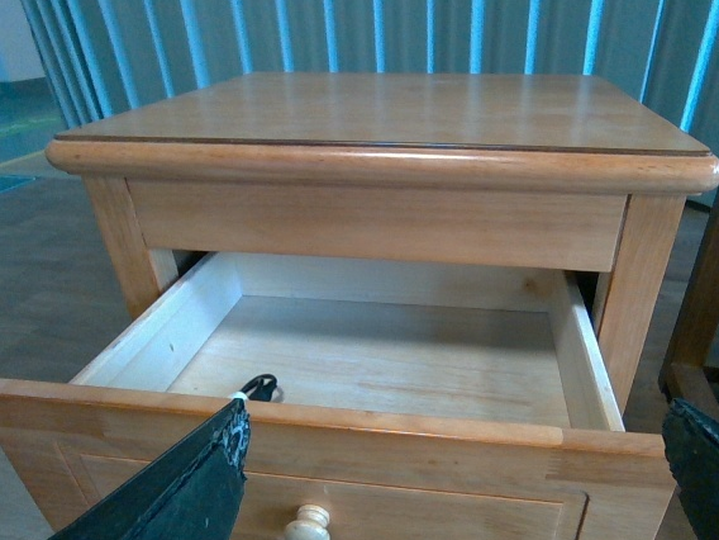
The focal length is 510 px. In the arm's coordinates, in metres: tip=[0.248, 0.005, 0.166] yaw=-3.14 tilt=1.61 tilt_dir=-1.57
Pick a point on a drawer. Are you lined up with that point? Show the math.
Drawer: at (418, 425)
Where the gripper would land if lowered vertically: below the picture
Error right in the picture ~ -0.006 m
Error up in the picture ~ 0.109 m
Picture right, in the arm's axes = (cos(yaw), sin(yaw)) = (cos(-3.14), sin(-3.14)) = (-1.000, -0.002)
Picture up, in the arm's axes = (-sin(yaw), cos(yaw)) = (0.002, -1.000)
Move = error right * picture right + error up * picture up = -0.006 * (-1.000, -0.002) + 0.109 * (0.002, -1.000) = (0.006, -0.109) m
Goal = tip + move = (0.248, 0.005) + (0.006, -0.109) = (0.254, -0.104) m
Length of the move = sqrt(0.006**2 + (-0.109)**2) = 0.109 m
Lined up (within 0.02 m)? 0.109 >= 0.02, so no
